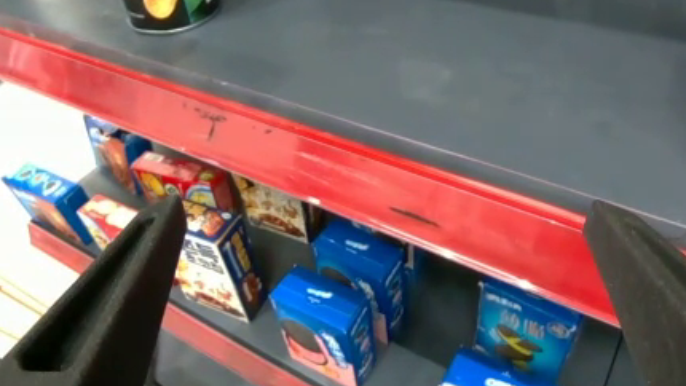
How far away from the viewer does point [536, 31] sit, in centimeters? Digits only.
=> 31.9
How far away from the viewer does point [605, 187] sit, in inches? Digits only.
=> 8.8
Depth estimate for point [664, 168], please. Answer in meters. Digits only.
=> 0.227
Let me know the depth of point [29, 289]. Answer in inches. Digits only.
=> 49.4
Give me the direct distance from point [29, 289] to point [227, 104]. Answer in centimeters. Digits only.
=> 120.8
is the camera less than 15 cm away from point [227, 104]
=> No.
